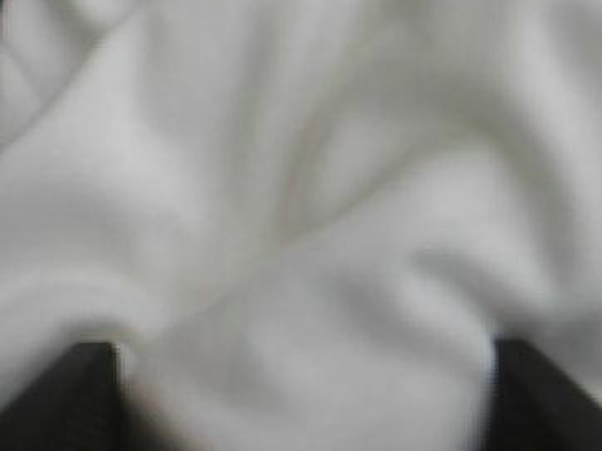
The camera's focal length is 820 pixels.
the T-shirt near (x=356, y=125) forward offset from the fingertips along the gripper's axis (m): 0.024
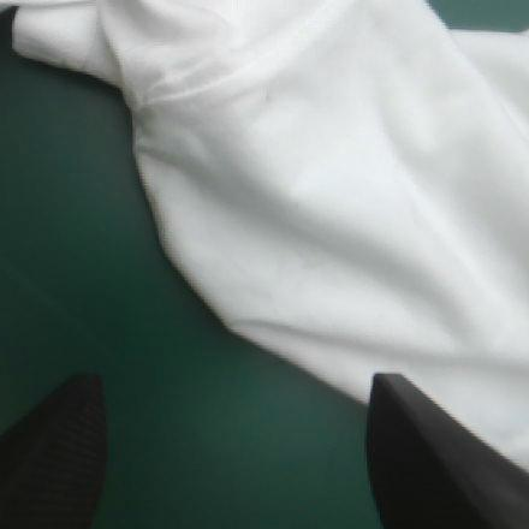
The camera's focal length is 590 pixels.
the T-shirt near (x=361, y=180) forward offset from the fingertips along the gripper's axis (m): 0.105
